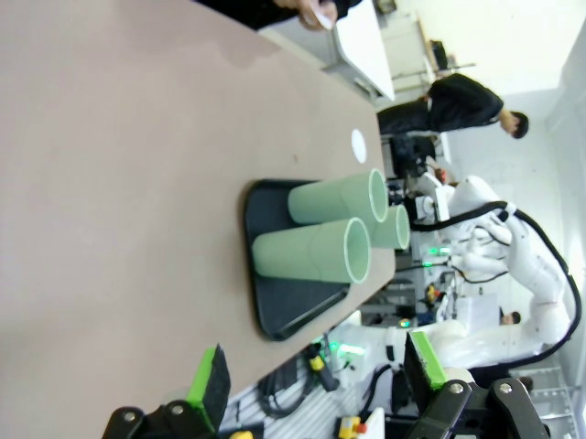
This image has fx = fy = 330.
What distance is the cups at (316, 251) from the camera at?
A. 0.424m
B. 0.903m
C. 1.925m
A. 0.424m

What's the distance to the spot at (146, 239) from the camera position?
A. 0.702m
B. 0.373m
B. 0.373m

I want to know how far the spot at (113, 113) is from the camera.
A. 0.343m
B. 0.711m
A. 0.343m

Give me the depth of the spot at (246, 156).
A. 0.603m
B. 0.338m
A. 0.603m

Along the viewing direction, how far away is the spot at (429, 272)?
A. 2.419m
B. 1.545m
A. 2.419m

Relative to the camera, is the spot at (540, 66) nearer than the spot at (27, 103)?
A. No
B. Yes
A. No

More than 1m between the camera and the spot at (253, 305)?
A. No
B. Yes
A. No

